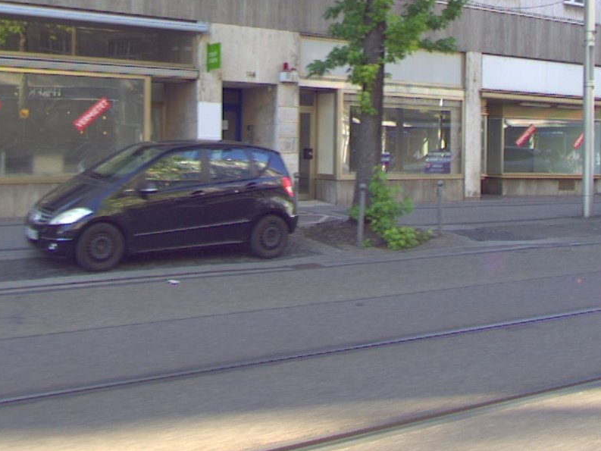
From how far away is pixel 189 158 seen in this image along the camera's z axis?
34.3 ft

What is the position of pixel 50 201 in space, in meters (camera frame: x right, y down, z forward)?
(-3.21, -0.29, 9.35)

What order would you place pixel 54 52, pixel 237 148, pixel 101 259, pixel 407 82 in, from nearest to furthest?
pixel 101 259, pixel 237 148, pixel 54 52, pixel 407 82

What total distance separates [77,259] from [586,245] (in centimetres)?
724

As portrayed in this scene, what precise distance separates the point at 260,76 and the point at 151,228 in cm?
788

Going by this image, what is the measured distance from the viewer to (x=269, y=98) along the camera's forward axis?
1657cm

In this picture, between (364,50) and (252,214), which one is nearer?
(252,214)

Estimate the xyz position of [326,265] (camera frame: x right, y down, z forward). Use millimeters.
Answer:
(282, 443, 8879)

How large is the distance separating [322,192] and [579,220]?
536 cm

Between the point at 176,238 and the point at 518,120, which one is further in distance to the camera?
the point at 518,120

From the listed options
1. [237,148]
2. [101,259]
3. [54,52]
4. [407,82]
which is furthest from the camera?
[407,82]

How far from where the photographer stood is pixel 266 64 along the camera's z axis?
1622cm

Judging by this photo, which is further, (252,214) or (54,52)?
(54,52)

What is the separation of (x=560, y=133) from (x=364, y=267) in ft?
57.6

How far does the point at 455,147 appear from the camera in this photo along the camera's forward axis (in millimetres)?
19846

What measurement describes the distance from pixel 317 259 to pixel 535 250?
10.7 ft

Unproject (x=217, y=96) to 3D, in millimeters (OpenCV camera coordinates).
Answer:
(-1974, -2932, 17454)

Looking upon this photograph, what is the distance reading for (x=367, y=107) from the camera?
1254 cm

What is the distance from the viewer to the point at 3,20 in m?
16.7

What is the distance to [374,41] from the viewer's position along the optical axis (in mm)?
12411

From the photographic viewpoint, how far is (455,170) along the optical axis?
19.9 metres

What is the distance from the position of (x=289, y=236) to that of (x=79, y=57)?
19.3 feet

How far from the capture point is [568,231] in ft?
44.5
